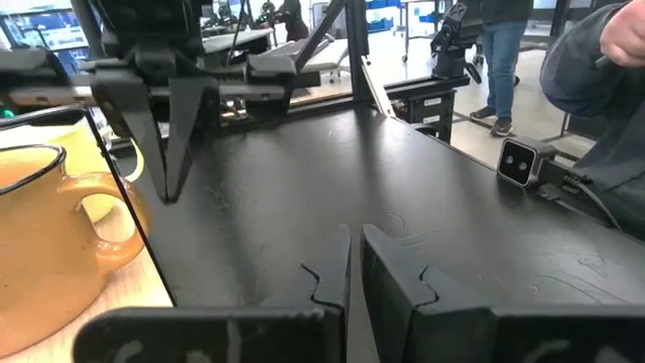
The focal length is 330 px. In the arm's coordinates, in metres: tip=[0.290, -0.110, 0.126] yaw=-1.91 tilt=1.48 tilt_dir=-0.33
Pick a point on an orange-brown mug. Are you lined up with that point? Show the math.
Orange-brown mug: at (58, 261)
Spot straight below the gripper: below the picture
Offset right in the picture ≈ -0.178 m
Offset up in the picture ≈ 0.066 m
Picture right, in the arm's axes = (cos(yaw), sin(yaw)) = (cos(-1.91), sin(-1.91)) = (-0.333, -0.943)
Picture up, in the arm's axes = (-sin(yaw), cos(yaw)) = (0.943, -0.333)
Move = offset right × picture right + offset up × picture up = -0.178 × (-0.333, -0.943) + 0.066 × (0.943, -0.333) = (0.122, 0.146) m
Target = tip + move = (0.290, -0.110) + (0.122, 0.146) = (0.412, 0.036) m
Length of the move = √(0.122² + 0.146²) = 0.190 m
Lined up (within 0.02 m)? 0.190 ≥ 0.02, so no
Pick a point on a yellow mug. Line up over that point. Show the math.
Yellow mug: at (71, 136)
Spot straight below the gripper: below the picture
Offset right in the picture ≈ -0.238 m
Offset up in the picture ≈ 0.185 m
Picture right, in the arm's axes = (cos(yaw), sin(yaw)) = (cos(-1.91), sin(-1.91)) = (-0.333, -0.943)
Picture up, in the arm's axes = (-sin(yaw), cos(yaw)) = (0.943, -0.333)
Move = offset right × picture right + offset up × picture up = -0.238 × (-0.333, -0.943) + 0.185 × (0.943, -0.333) = (0.254, 0.163) m
Target = tip + move = (0.290, -0.110) + (0.254, 0.163) = (0.544, 0.053) m
Length of the move = √(0.254² + 0.163²) = 0.302 m
Lined up before moving (within 0.02 m)? 0.302 ≥ 0.02, so no
